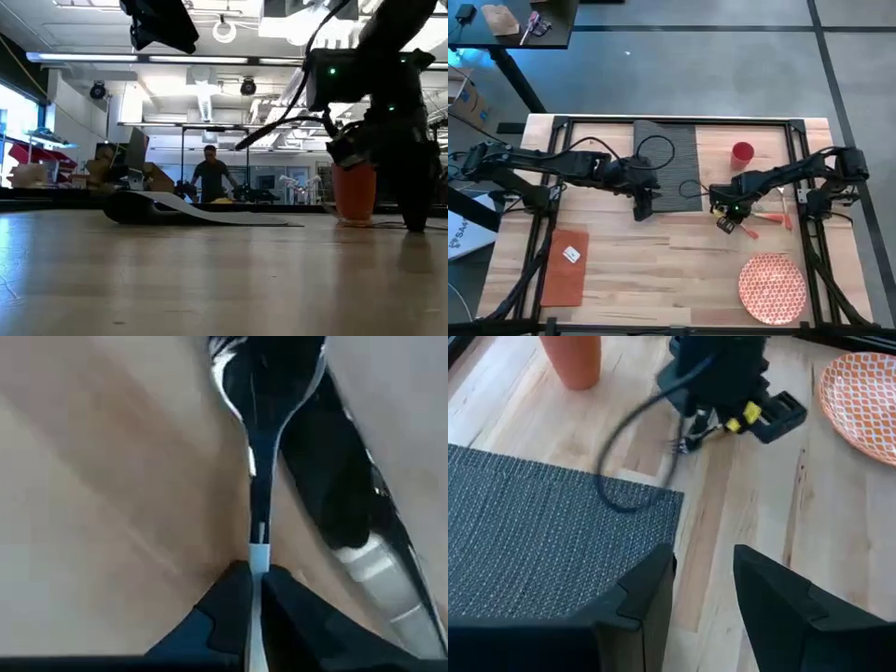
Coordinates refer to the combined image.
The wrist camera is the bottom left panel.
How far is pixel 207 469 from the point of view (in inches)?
3.55

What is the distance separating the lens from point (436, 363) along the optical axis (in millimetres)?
77

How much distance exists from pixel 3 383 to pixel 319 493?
0.076m

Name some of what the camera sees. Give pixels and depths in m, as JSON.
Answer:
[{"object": "fork", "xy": [263, 368], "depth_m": 0.081}]

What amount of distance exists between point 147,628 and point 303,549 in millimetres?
52

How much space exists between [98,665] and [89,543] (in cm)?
7.1

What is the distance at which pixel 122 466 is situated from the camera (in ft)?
0.300

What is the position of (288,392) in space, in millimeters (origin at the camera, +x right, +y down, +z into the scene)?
(14, -24, 83)

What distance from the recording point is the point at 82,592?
109mm

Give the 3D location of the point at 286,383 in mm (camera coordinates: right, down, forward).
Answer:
(13, -25, 82)

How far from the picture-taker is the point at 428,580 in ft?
0.324

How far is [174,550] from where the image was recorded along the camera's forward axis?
0.329ft

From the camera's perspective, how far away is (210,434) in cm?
8.7

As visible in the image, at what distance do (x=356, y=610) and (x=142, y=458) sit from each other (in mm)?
70

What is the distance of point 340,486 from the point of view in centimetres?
9.1

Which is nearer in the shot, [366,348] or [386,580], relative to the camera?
[366,348]
